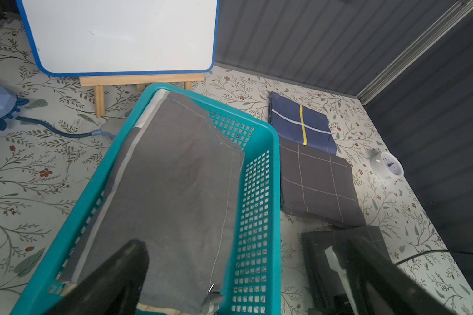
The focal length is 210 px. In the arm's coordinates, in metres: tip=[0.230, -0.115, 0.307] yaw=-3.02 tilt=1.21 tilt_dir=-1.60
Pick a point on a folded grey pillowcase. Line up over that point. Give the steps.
Folded grey pillowcase: pixel (177, 185)
Spot straight below the gripper: (177, 293)
Gap right in the picture ≈ -0.025 m
Gap up in the picture ≈ 0.121 m
Picture right, in the arm's axes = (cos(yaw), sin(yaw)) = (cos(-3.02), sin(-3.02)) = (-0.993, -0.121)
Picture up, in the arm's axes = (-sin(yaw), cos(yaw)) = (0.121, -0.993)
Move = gap right × picture right + gap up × picture up = -0.025 × (-0.993, -0.121) + 0.121 × (0.121, -0.993) = (0.039, -0.117) m
New position = tip + move = (0.230, -0.115) + (0.039, -0.117) = (0.269, -0.232) m
Length of the move = √(0.039² + (-0.117)²) = 0.123 m
Lined up before the move (within 0.02 m)? 0.123 ≥ 0.02, so no
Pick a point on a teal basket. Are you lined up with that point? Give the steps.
Teal basket: pixel (255, 202)
Spot straight below the gripper: (177, 293)
Gap right in the picture ≈ 0.118 m
Gap up in the picture ≈ 0.130 m
Picture right, in the arm's axes = (cos(yaw), sin(yaw)) = (cos(-3.02), sin(-3.02)) = (-0.993, -0.121)
Picture up, in the arm's axes = (-sin(yaw), cos(yaw)) = (0.121, -0.993)
Move = gap right × picture right + gap up × picture up = 0.118 × (-0.993, -0.121) + 0.130 × (0.121, -0.993) = (-0.101, -0.143) m
New position = tip + move = (0.230, -0.115) + (-0.101, -0.143) = (0.129, -0.258) m
Length of the move = √((-0.101)² + (-0.143)²) = 0.175 m
Lined up (within 0.02 m)? 0.175 ≥ 0.02, so no
